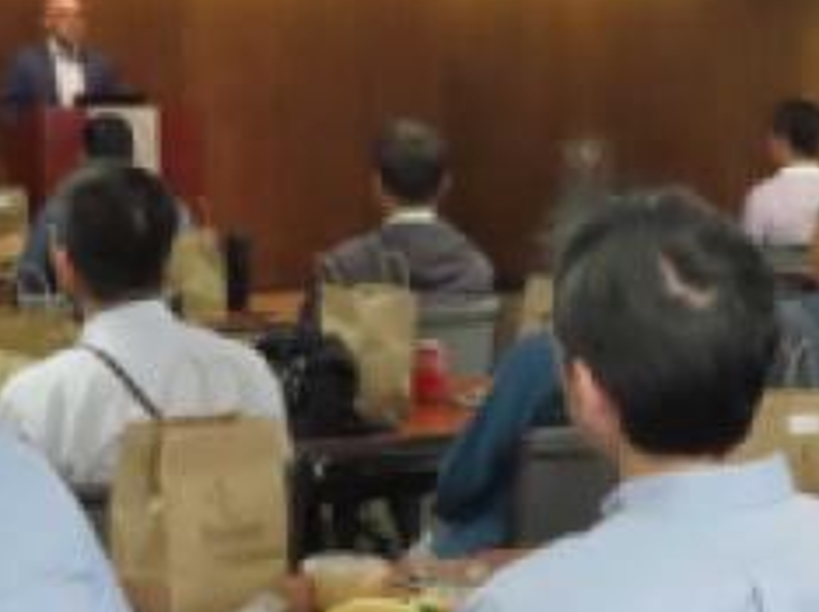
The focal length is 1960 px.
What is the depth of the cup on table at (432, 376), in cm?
466.4
